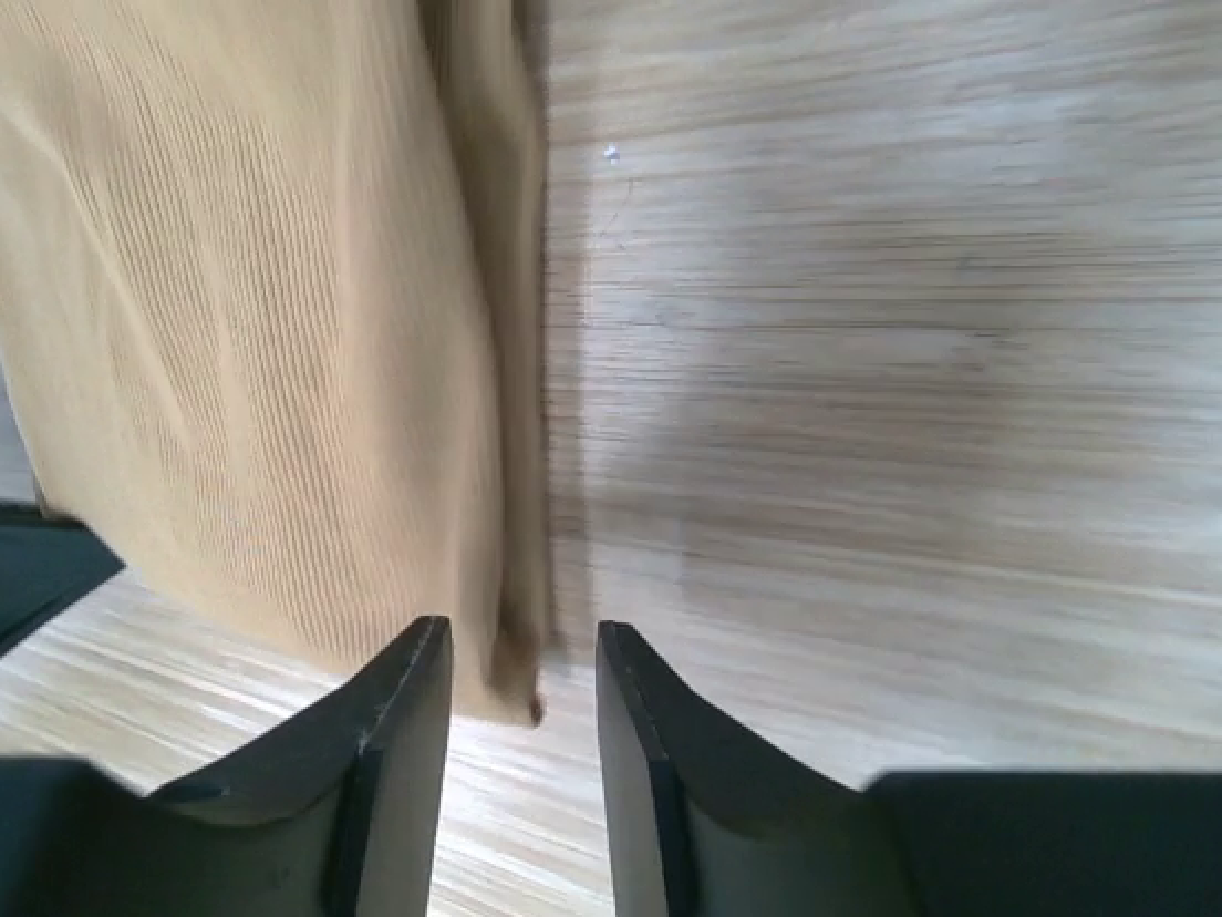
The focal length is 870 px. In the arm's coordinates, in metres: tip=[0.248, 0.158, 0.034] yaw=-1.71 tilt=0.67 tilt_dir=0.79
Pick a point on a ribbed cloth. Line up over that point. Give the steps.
Ribbed cloth: at (253, 215)
Going straight down, the gripper lands at: (586, 576)
Offset right in the image ≈ -0.068 m
Offset up in the image ≈ 0.062 m
Image right, in the arm's axes = (cos(yaw), sin(yaw)) = (cos(-1.71), sin(-1.71)) = (-0.139, -0.990)
Image up, in the arm's axes = (-sin(yaw), cos(yaw)) = (0.990, -0.139)
Move = offset right × image right + offset up × image up = -0.068 × (-0.139, -0.990) + 0.062 × (0.990, -0.139) = (0.071, 0.059) m
New position = tip + move = (0.248, 0.158) + (0.071, 0.059) = (0.319, 0.217) m
Length of the move = √(0.071² + 0.059²) = 0.092 m
Lined up before the move (within 0.02 m)? 0.092 ≥ 0.02, so no
